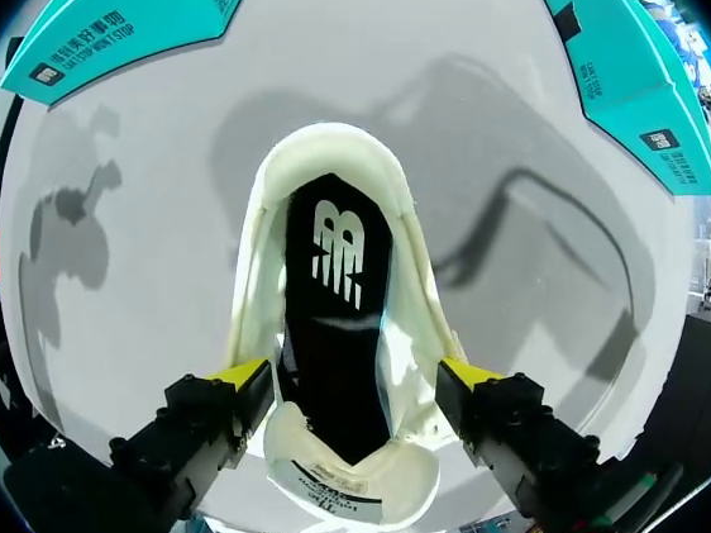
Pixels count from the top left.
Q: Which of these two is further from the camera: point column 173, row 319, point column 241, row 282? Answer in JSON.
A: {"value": "point column 173, row 319"}
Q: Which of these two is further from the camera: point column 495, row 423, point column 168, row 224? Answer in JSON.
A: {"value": "point column 168, row 224"}
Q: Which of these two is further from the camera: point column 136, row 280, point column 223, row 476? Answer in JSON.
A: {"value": "point column 223, row 476"}
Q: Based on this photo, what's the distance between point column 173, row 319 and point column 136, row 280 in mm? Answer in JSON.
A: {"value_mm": 55}
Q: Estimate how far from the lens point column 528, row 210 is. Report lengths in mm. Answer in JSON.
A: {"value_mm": 198}
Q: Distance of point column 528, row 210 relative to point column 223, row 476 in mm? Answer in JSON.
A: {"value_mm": 424}
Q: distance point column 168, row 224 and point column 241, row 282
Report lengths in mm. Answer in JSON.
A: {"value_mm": 139}
